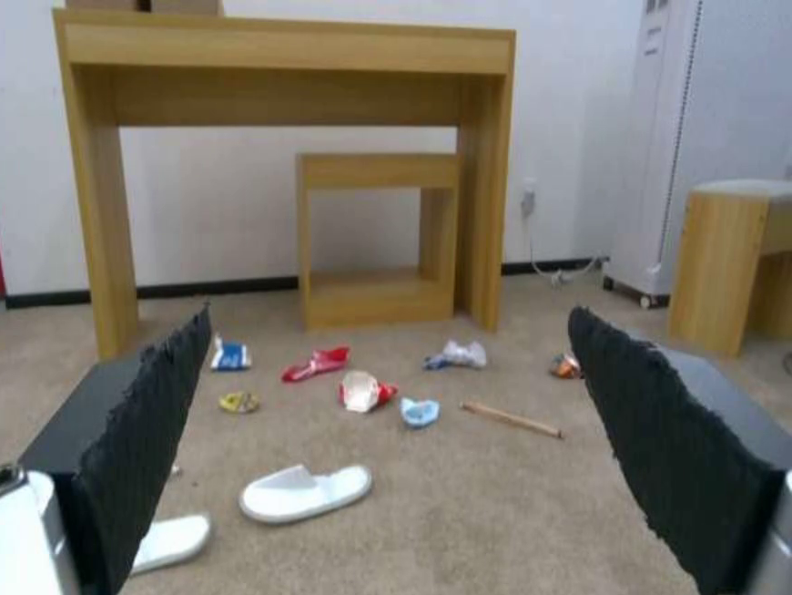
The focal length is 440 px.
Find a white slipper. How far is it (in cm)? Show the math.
Position in the image: (289, 495)
Endpoints: (242, 510), (368, 470)
Span in the image = √((368 − 242)² + (510 − 470)²) = 132 px
True span ≈ 25.9 cm
Distance = focal length × true span ÷ span in the image = 440 × 25.9 ÷ 132 = 86.3 cm
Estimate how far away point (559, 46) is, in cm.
208.3
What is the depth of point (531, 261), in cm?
229.9
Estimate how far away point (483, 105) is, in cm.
155.9
